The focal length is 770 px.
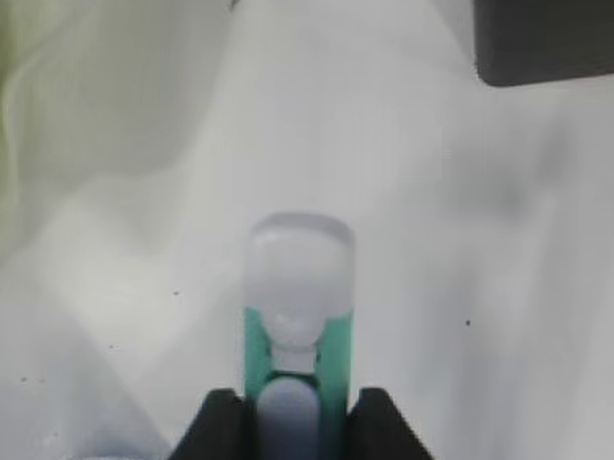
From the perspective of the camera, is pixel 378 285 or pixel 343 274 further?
pixel 378 285

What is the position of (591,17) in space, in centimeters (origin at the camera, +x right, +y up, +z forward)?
(5.4, 4.0, 14.8)

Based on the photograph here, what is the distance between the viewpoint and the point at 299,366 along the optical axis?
0.104 metres

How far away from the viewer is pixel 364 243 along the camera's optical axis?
21.6 centimetres

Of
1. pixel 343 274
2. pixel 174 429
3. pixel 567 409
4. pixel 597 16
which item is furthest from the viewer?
pixel 174 429

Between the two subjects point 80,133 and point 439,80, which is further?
point 80,133

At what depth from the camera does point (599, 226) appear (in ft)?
0.661

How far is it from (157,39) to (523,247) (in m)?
0.123

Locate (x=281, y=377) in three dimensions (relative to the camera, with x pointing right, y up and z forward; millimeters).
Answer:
(-4, -20, 104)

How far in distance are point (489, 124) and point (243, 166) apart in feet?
0.231

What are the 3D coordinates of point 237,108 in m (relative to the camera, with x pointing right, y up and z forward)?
(-0.020, 0.036, 0.226)

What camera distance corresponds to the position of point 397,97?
0.215m

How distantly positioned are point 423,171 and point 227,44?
6.9cm

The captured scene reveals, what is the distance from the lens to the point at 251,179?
0.736 ft

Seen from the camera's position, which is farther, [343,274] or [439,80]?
[439,80]

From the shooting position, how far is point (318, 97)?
0.220 m

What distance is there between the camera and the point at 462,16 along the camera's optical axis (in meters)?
0.211

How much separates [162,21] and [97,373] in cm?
10.9

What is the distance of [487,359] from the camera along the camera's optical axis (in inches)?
8.17

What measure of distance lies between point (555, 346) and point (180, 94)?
0.421ft

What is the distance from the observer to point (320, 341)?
0.104 meters

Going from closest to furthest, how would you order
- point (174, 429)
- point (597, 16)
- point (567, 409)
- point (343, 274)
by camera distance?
point (343, 274)
point (597, 16)
point (567, 409)
point (174, 429)
